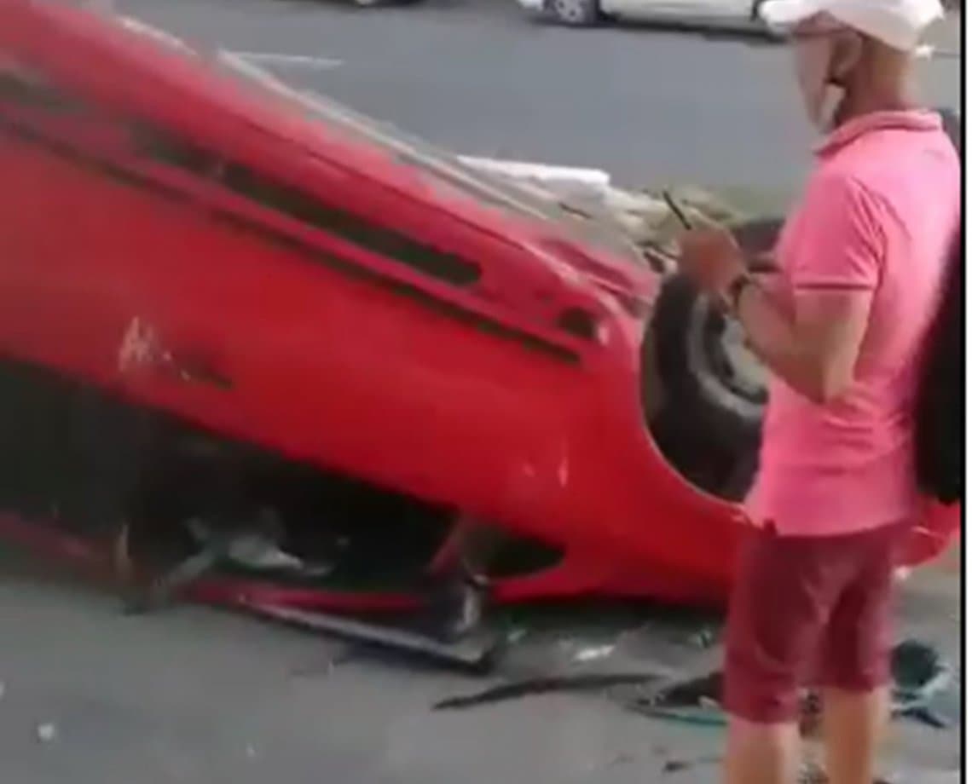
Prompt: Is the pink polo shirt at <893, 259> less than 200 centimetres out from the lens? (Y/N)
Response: N.

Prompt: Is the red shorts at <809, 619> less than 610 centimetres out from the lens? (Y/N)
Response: Y.

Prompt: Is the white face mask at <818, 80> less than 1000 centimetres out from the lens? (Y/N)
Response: Y.

